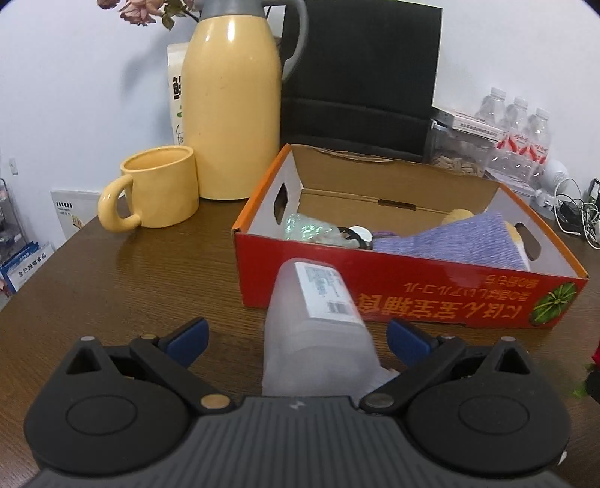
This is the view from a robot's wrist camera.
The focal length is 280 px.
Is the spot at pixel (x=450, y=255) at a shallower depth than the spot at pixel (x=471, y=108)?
yes
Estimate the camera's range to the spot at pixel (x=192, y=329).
~12.2 centimeters
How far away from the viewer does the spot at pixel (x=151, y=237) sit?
~29.2 centimeters
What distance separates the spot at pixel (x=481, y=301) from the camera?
~18.4 centimeters
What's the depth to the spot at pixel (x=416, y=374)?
~7.2 centimeters
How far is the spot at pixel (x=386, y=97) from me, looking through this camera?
~38.3 centimeters
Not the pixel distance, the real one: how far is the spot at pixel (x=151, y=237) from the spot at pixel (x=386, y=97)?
~39.6 centimeters
